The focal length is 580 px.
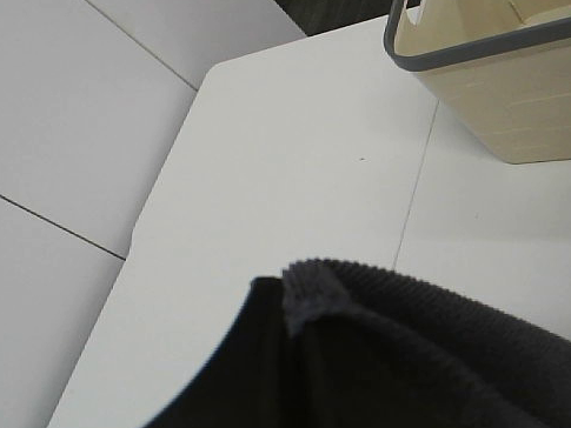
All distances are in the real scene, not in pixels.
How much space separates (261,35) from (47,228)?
0.73m

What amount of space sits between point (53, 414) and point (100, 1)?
0.73m

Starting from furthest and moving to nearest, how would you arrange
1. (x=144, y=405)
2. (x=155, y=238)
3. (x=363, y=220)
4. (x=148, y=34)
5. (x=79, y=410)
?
(x=148, y=34) > (x=155, y=238) > (x=79, y=410) > (x=144, y=405) > (x=363, y=220)

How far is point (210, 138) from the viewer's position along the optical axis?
1058 mm

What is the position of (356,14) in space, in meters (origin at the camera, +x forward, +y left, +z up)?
(2.196, -0.273, 0.771)

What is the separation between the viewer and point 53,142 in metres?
1.00

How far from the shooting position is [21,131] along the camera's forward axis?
3.142 ft

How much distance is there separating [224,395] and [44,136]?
1004mm

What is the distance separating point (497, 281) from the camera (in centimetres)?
58.0

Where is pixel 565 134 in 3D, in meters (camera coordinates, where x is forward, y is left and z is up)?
(0.549, -0.264, 0.075)

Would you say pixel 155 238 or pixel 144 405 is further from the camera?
pixel 155 238

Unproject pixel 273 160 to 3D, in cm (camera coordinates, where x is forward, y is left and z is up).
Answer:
(90.2, 1.8, 8.4)

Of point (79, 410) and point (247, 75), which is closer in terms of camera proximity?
point (79, 410)

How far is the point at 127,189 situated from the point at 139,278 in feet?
0.64

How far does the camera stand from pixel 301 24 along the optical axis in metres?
2.42

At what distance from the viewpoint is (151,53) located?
3.817ft

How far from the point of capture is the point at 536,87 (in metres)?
0.50

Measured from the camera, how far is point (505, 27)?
0.69 m

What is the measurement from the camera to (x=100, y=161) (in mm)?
1060

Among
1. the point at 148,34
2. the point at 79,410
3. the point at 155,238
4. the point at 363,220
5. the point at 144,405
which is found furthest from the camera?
the point at 148,34

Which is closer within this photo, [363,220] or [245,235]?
[363,220]

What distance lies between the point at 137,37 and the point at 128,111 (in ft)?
0.51

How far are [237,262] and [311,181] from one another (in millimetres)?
158
